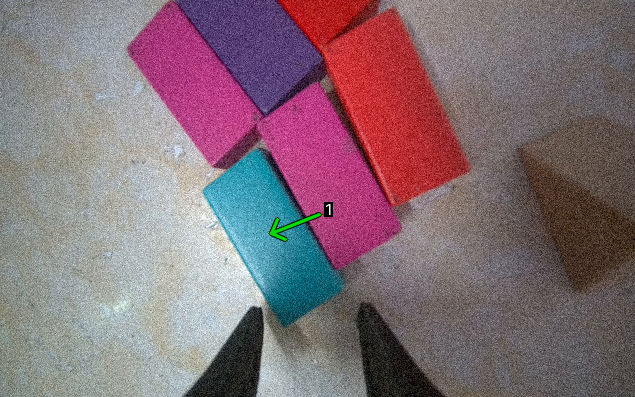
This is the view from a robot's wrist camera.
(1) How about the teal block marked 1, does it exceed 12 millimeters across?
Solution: yes
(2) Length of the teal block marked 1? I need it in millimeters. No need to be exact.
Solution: 60 millimeters
